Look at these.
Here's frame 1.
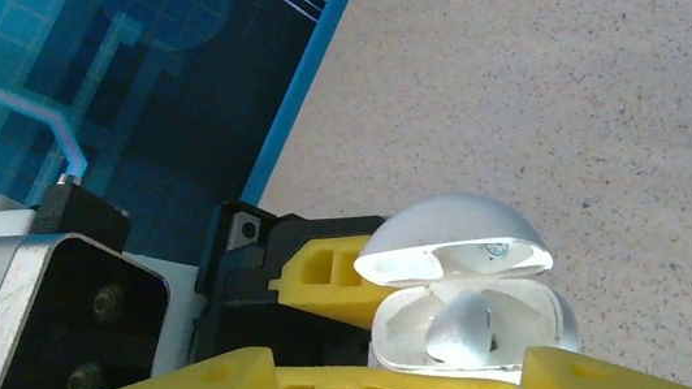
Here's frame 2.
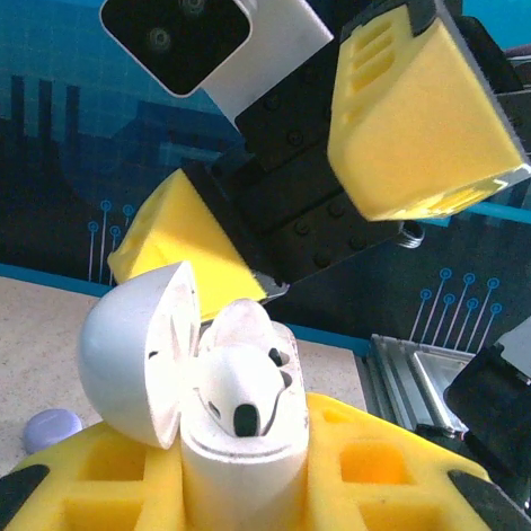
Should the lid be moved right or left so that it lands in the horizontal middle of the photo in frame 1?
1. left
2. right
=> 1. left
